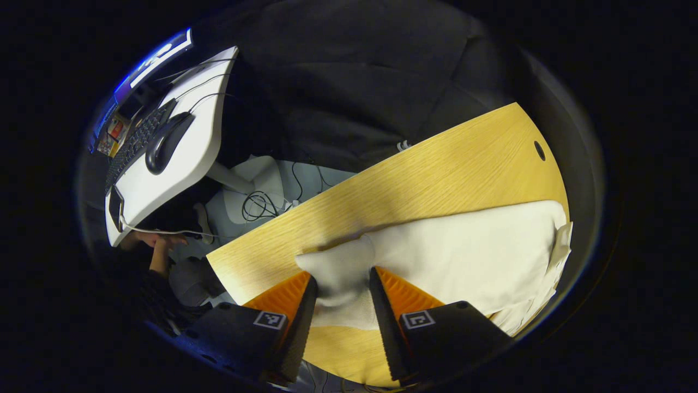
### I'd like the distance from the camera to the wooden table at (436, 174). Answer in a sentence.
Along the camera's viewing axis, the wooden table at (436, 174) is 0.161 m out.

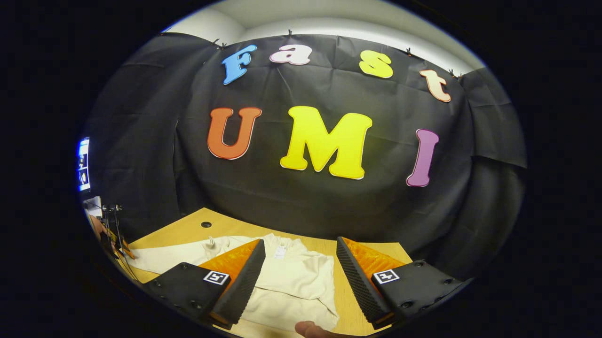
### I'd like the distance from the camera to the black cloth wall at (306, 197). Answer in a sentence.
Along the camera's viewing axis, the black cloth wall at (306, 197) is 0.650 m out.

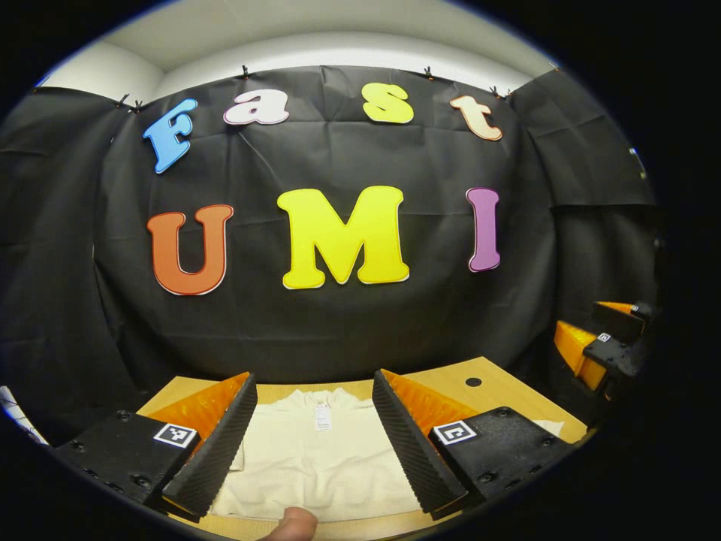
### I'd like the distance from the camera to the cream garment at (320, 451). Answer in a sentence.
Along the camera's viewing axis, the cream garment at (320, 451) is 0.341 m out.

